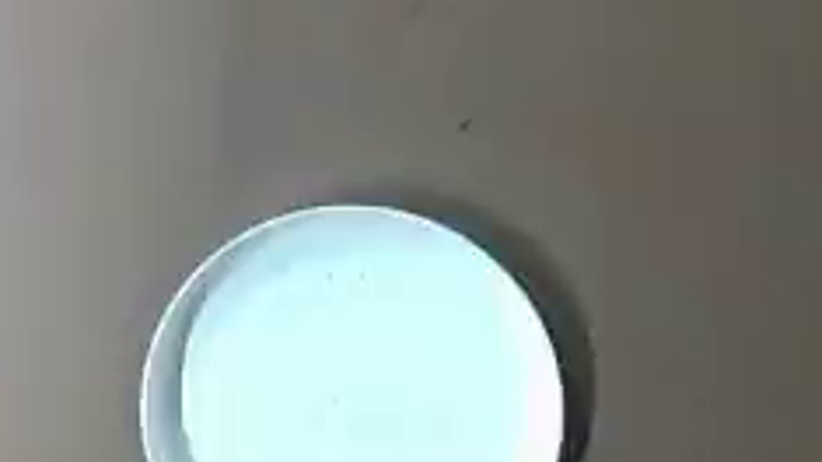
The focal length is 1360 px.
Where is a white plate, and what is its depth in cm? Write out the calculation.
Location: (348, 358)
Edge pixels: (144, 452), (542, 331)
Apparent size = sqrt((542 - 144)^2 + (452 - 331)^2) = 416 px
Physical size: about 18.4 cm
Depth = focal length * physical size / apparent size = 1360 * 18.4 / 416 = 60.2 cm
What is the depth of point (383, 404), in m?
0.60
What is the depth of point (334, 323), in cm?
60.3
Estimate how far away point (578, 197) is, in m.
0.60
